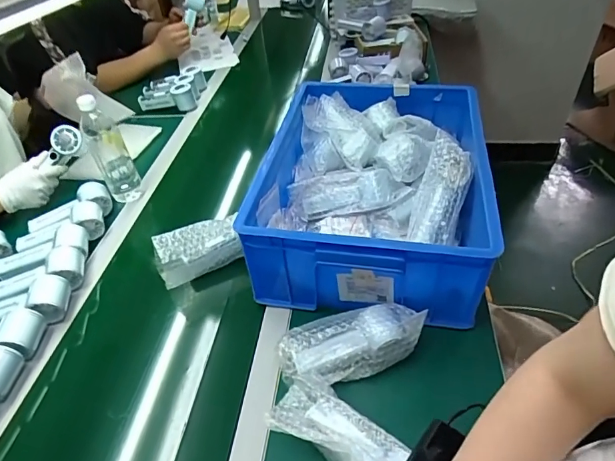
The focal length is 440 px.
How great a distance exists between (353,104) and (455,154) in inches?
10.39

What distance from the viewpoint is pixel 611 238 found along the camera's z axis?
5.546 ft

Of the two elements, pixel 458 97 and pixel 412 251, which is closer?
pixel 412 251

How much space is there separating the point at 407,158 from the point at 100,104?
0.694 metres

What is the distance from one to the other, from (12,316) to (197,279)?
27.2 cm

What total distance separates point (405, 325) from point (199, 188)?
1.113 meters

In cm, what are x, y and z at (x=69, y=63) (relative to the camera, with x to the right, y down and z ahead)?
(-51.2, -35.9, 94.0)

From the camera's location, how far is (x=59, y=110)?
98.9cm

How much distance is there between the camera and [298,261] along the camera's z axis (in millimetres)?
622

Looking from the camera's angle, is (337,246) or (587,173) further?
(587,173)

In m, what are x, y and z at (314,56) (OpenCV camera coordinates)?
(0.024, -0.607, 1.530)

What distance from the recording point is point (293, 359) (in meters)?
0.571

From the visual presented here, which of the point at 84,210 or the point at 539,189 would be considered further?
the point at 539,189

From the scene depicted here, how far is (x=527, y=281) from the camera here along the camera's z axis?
1.603m

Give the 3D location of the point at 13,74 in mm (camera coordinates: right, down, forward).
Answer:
(-824, -438, 1225)

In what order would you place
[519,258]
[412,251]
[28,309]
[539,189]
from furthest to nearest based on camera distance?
[539,189] > [519,258] > [28,309] > [412,251]

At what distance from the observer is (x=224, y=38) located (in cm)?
151.9

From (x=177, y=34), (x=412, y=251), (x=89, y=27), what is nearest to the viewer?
(x=412, y=251)

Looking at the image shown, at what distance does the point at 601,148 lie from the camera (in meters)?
2.108

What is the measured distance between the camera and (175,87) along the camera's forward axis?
3.825 ft

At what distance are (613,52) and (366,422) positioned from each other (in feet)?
7.717

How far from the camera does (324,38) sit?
146.8cm

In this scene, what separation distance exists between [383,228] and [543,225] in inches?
54.26
